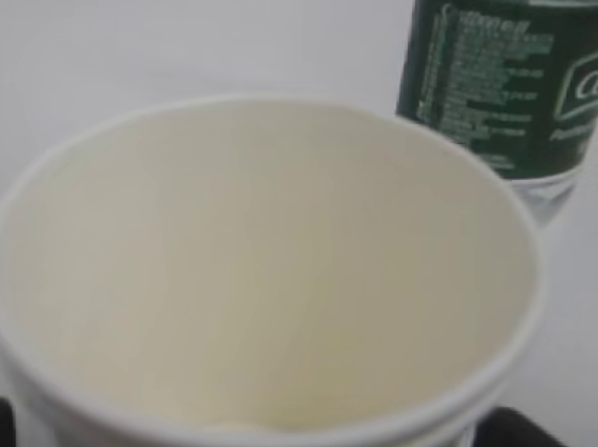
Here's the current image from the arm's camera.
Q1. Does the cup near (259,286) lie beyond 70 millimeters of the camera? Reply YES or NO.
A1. YES

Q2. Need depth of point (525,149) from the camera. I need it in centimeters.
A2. Approximately 19.9 centimeters.

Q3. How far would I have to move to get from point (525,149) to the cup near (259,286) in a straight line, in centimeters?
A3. Looks like 9.9 centimeters.

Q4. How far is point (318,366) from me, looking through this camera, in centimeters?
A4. I'd estimate 14.1 centimeters.

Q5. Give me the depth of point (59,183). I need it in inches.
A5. 4.2 inches or so.

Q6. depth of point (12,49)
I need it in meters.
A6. Estimated at 0.341 meters.

